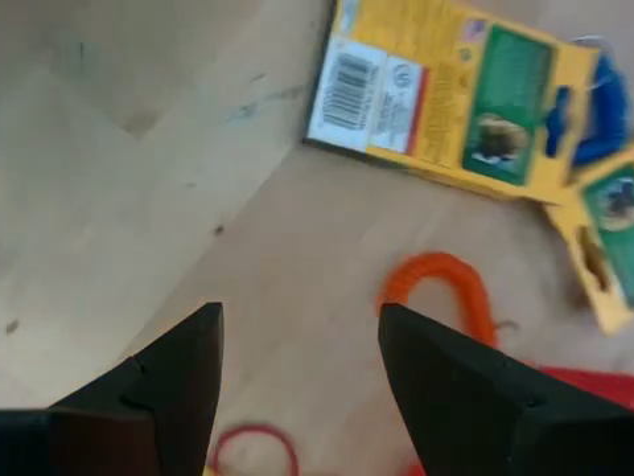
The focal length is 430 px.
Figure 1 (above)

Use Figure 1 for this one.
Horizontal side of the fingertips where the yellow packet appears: right
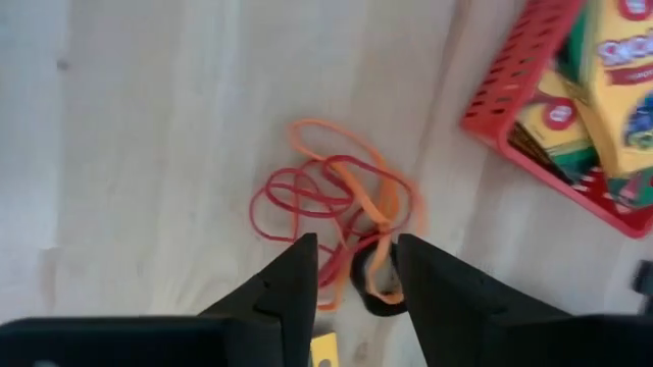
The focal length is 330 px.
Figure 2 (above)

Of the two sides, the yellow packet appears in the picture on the right.
